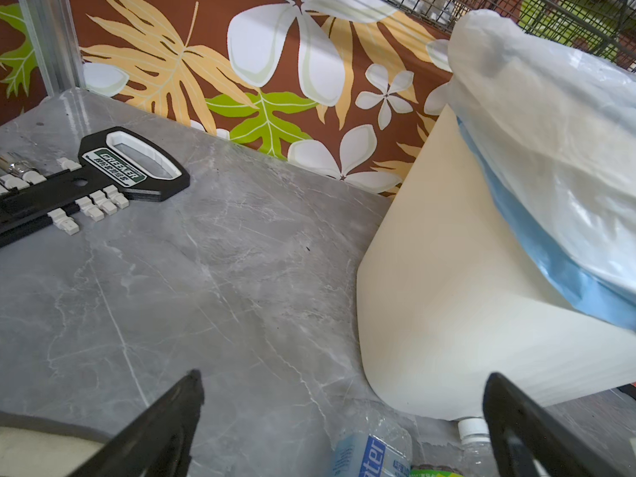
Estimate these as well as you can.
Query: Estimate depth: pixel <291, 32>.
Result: It's about 413 millimeters away.
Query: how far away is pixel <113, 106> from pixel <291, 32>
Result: ~300 millimeters
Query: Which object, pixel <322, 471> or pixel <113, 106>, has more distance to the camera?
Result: Pixel <113, 106>, it's more distant.
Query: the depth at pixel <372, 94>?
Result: Around 458 millimeters.
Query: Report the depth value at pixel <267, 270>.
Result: Maybe 365 millimeters.
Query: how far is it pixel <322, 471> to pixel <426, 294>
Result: About 173 millimeters.
